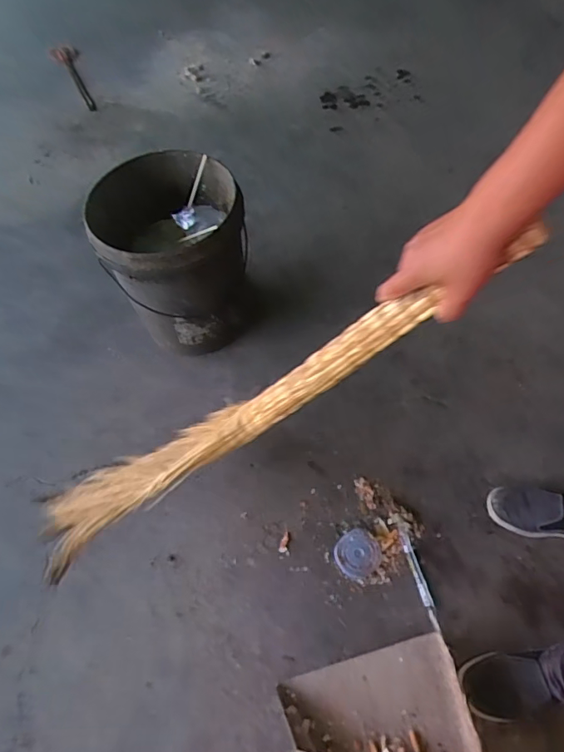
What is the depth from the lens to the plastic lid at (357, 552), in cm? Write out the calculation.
Edges: (358, 527), (358, 582)
Real size parallel to the image plane ≈ 10.7 cm
Apparent size = 582 − 527 = 55 px
Focal length ≈ 490 px
Distance = focal length × real size ÷ apparent size = 490 × 10.7 ÷ 55 = 95.3 cm
